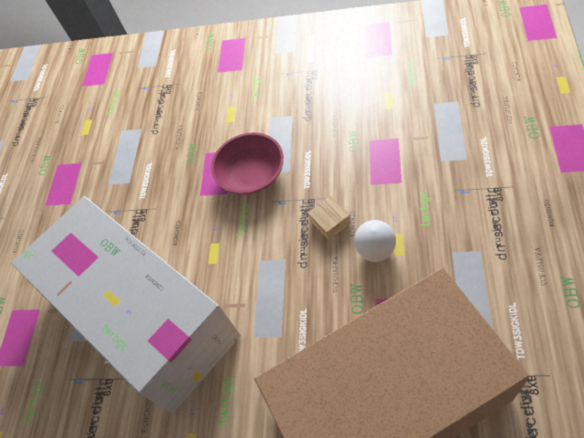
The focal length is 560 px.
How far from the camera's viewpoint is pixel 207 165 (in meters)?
0.647

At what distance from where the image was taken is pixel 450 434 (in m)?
0.427

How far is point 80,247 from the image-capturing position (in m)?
0.524

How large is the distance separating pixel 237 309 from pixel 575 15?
170.4cm

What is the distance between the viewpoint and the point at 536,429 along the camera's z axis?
17.68 inches

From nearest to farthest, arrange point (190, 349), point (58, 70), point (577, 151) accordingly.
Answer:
point (190, 349)
point (577, 151)
point (58, 70)

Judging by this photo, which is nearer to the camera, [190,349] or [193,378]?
[190,349]

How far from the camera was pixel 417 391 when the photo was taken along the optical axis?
40.6 cm

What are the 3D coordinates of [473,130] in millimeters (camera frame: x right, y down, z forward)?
(196, -95, 608)

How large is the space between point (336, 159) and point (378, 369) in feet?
0.882

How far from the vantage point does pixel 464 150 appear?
1.960ft

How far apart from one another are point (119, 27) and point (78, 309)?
1.589 metres

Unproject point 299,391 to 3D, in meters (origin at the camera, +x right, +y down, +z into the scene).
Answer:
(0.006, 0.130, 0.421)

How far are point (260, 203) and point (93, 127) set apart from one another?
26.1cm

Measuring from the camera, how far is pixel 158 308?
1.564 feet

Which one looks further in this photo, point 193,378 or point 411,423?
point 193,378

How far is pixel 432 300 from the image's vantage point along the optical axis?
0.439 m

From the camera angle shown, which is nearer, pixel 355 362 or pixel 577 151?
pixel 355 362

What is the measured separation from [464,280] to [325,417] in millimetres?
199

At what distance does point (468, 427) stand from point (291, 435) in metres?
0.149

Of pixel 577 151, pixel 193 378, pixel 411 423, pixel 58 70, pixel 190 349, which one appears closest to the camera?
pixel 411 423

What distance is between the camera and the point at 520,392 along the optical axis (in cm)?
46.5

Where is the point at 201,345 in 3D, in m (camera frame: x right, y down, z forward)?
(-0.078, 0.108, 0.481)
